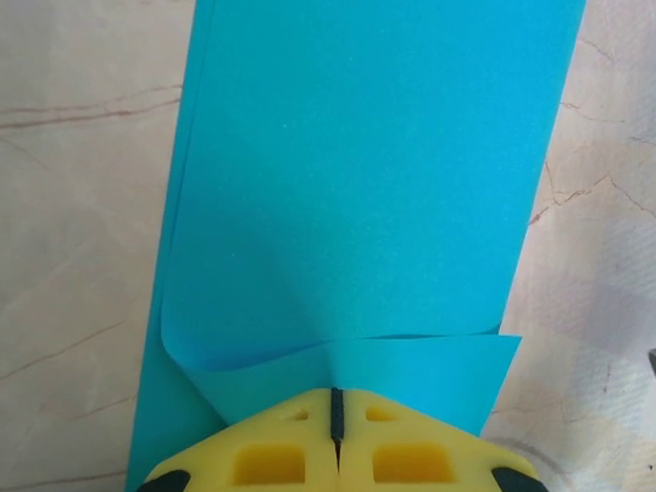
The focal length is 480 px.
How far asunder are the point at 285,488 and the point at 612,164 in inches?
5.90

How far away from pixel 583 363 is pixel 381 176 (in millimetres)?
146

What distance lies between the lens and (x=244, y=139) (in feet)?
0.23

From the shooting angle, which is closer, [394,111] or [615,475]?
[394,111]

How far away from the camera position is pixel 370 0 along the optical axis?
3.01 inches

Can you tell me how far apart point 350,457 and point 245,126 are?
0.159 feet

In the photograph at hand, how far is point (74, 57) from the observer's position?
0.05m

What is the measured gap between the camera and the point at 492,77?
10.3cm

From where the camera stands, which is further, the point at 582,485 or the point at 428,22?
the point at 582,485

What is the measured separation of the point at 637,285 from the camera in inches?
8.12

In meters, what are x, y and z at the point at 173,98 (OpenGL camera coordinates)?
(-0.020, 0.019, -0.061)

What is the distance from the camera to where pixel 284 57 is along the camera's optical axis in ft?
0.23

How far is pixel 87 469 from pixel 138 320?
0.072 ft

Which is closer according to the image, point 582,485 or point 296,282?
point 296,282

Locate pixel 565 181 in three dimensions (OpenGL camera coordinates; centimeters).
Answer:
(6.9, 1.9, -13.6)

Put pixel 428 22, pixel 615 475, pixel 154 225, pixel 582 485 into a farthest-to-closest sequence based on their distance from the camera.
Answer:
pixel 615 475 > pixel 582 485 > pixel 428 22 > pixel 154 225

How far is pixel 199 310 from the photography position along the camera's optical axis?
0.07 m

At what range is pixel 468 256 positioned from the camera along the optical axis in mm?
114

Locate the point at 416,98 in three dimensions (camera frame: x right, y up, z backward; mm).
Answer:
(17, 28, -89)

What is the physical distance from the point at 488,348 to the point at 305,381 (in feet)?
0.21

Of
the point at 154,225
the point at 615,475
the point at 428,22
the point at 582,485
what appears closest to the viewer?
the point at 154,225

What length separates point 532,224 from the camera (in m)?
0.13
